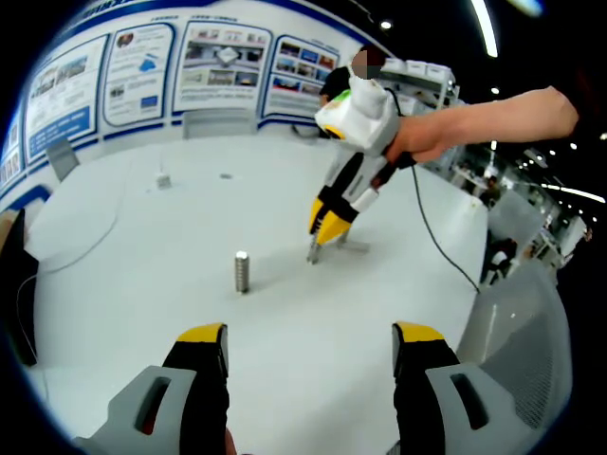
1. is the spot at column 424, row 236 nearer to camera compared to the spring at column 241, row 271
Nope.
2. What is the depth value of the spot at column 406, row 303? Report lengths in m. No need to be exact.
0.25 m or so.
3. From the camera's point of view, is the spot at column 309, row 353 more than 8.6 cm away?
Yep.
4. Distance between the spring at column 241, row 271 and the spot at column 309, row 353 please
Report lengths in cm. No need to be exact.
approx 11 cm
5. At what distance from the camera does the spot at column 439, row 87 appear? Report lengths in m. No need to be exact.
About 1.54 m from the camera.
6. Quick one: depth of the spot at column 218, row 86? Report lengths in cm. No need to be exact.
Close to 149 cm.
